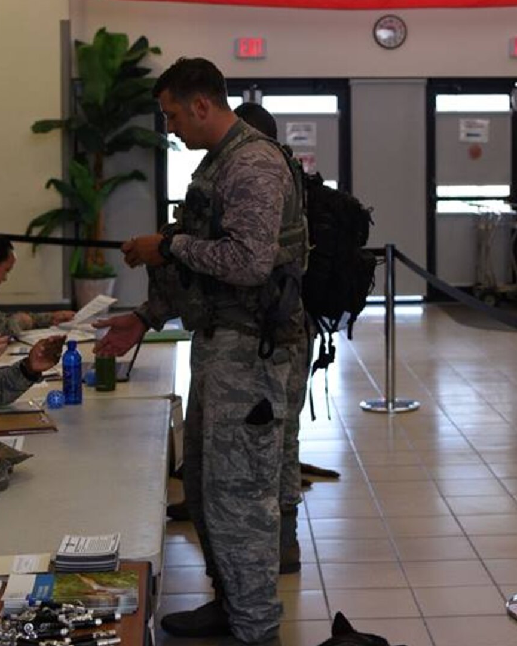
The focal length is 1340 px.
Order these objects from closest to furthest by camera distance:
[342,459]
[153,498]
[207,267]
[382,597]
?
[153,498], [207,267], [382,597], [342,459]

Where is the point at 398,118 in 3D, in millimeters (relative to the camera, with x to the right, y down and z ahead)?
(1402, -2054, 13277)

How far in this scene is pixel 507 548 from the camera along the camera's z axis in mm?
5378

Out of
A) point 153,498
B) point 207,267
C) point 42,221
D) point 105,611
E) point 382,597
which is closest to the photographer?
point 105,611

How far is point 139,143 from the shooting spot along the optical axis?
12393 millimetres

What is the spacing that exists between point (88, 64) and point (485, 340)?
4.37 m

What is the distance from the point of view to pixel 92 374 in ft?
15.8

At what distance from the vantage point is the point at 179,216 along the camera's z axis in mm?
4116

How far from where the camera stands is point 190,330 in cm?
401

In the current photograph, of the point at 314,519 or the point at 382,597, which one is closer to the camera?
the point at 382,597

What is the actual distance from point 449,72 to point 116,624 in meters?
11.4

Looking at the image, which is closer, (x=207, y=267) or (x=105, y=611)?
(x=105, y=611)

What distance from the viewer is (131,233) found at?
13.3 meters

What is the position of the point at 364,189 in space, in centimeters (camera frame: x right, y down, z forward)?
(107, -135, 1339)

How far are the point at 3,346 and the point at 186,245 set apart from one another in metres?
1.23

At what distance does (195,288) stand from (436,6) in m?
8.78

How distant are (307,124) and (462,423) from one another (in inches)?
241

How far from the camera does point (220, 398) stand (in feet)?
12.7

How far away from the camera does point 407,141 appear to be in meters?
13.3

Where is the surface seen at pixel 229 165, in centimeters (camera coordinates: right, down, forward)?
(-8, -45, 384)

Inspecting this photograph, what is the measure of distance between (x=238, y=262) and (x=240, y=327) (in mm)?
246

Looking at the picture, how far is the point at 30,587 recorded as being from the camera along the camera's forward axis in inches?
100.0

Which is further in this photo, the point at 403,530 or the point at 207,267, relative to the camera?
the point at 403,530
